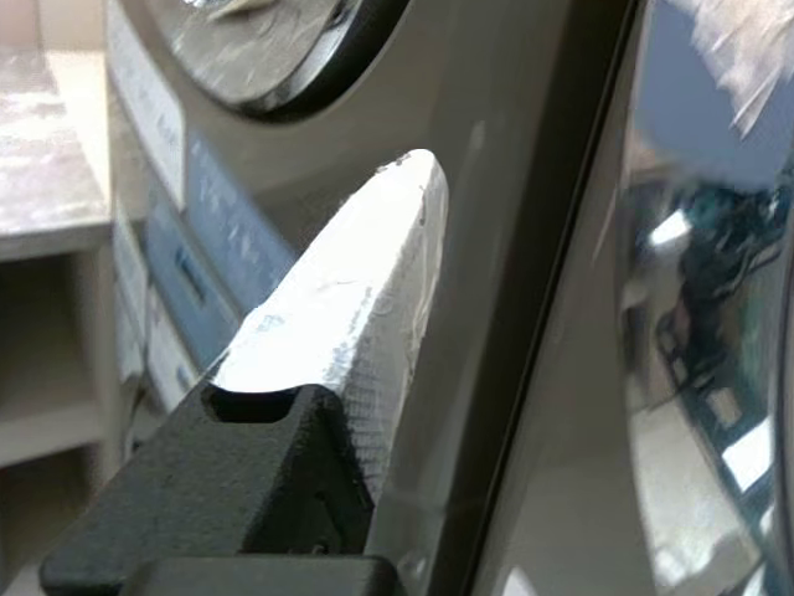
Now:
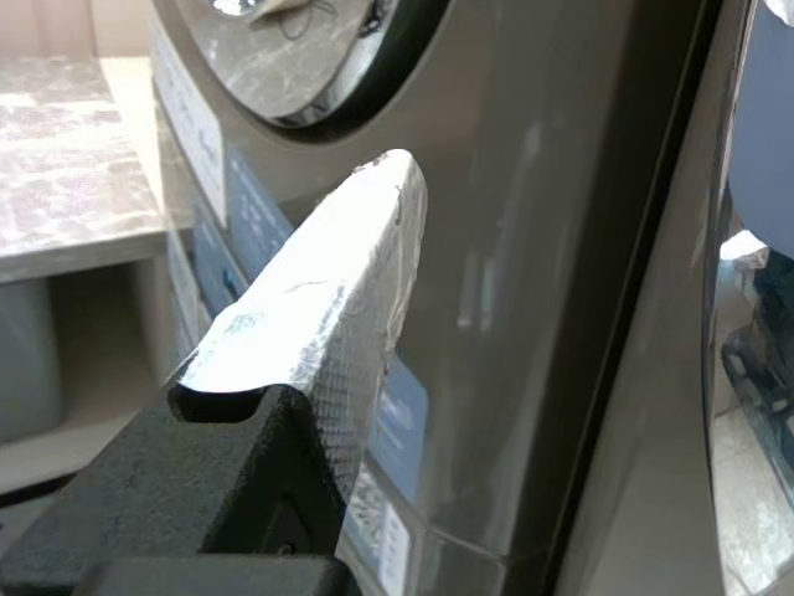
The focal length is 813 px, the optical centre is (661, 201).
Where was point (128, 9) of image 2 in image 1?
[77, 4]
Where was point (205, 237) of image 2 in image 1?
[158, 222]
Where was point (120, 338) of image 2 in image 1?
[54, 327]
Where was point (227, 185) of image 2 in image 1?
[186, 168]
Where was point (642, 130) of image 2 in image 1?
[573, 118]
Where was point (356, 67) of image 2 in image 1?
[319, 58]
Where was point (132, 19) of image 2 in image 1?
[81, 14]
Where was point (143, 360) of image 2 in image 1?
[77, 350]
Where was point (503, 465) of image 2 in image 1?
[442, 422]
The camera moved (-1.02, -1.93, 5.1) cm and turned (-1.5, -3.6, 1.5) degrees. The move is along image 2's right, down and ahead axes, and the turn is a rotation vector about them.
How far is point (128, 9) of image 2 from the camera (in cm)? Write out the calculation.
Same point in image 1: (77, 4)
Lens distortion: too large to triangulate
Depth by eye ≈ 124.1 cm
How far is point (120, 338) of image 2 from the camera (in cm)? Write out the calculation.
Same point in image 1: (54, 327)
Lens distortion: too large to triangulate
Depth by eye ≈ 118.9 cm
